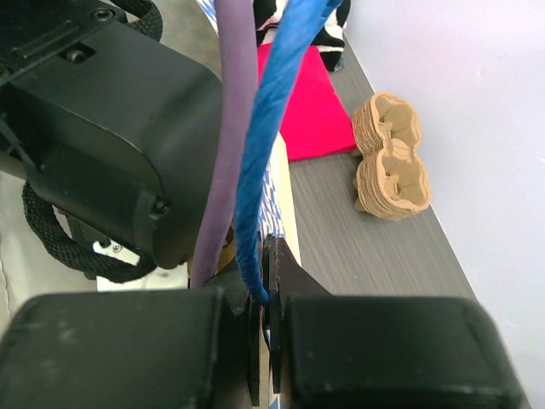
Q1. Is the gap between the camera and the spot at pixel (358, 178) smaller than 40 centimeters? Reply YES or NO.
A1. NO.

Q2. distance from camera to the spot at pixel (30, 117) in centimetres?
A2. The camera is 9.8 centimeters from the spot at pixel (30, 117).

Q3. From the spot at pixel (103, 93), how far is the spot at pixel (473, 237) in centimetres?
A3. approx 70.4 centimeters

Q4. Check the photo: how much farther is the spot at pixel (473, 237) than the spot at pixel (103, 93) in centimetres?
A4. I'd say 54.8 centimeters.

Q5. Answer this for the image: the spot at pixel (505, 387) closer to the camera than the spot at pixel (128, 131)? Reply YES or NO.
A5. YES.

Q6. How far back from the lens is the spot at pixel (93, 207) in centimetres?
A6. That's 10.8 centimeters.

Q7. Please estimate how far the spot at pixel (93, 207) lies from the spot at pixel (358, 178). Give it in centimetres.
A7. approx 49.1 centimeters

